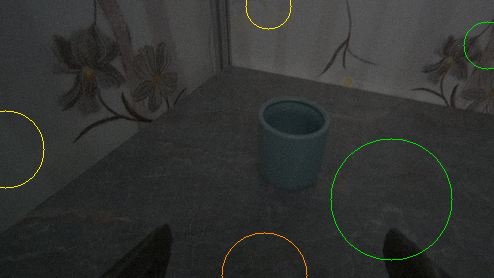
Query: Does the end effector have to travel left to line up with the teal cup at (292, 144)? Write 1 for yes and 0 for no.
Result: 0
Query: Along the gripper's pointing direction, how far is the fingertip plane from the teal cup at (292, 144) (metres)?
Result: Moving straight along its axis, the tool tip reaches the level of the teal cup at (292, 144) after 0.104 m.
